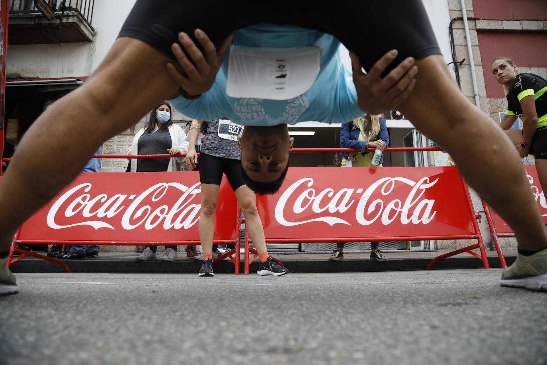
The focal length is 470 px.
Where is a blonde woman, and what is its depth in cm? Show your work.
Position in the image: (361, 142)
Edges: (343, 259), (367, 114)
Apparent size = sqrt((367 - 343)**2 + (259 - 114)**2) = 147 px
Real size ~ 144.1 cm
Distance from the camera = focal length * real size / apparent size = 470 * 144.1 / 147 = 460.7 cm
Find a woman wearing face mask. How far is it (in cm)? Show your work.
Position in the image: (158, 144)
Edges: (155, 259), (161, 103)
Apparent size = sqrt((161 - 155)**2 + (259 - 103)**2) = 156 px
Real size ~ 157.7 cm
Distance from the camera = focal length * real size / apparent size = 470 * 157.7 / 156 = 475.1 cm
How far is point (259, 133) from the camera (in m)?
2.402
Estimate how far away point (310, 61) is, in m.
1.998
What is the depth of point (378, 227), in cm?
417.9
